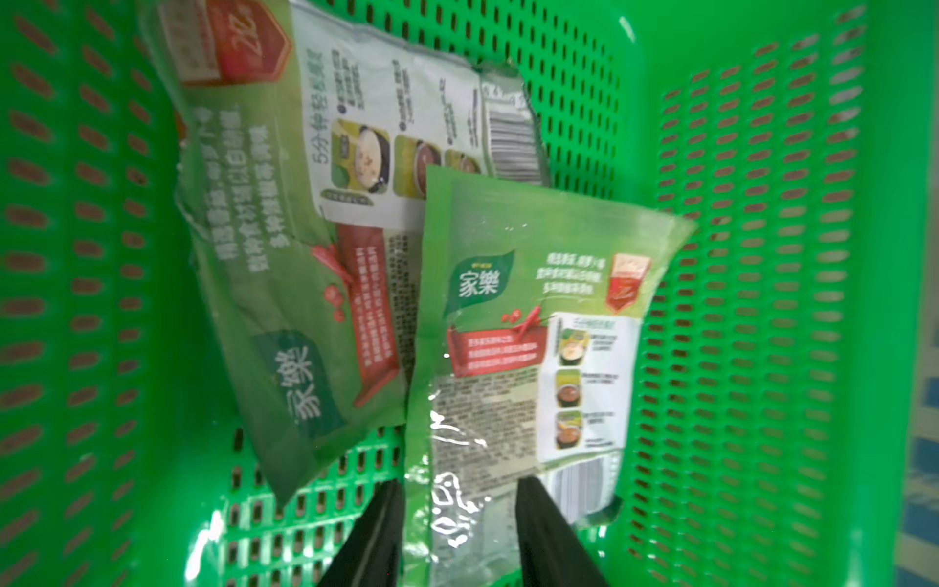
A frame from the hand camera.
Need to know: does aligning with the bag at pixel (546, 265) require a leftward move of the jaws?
no

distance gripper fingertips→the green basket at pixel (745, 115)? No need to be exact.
18 cm

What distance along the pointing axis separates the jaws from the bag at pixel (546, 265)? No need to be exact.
5 cm

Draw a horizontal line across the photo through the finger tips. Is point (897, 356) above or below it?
above

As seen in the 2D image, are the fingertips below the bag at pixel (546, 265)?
yes

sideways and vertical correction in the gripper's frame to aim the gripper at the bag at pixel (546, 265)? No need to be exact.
3 cm right, then 4 cm up

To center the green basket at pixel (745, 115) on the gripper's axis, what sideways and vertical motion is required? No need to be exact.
12 cm right, then 9 cm up

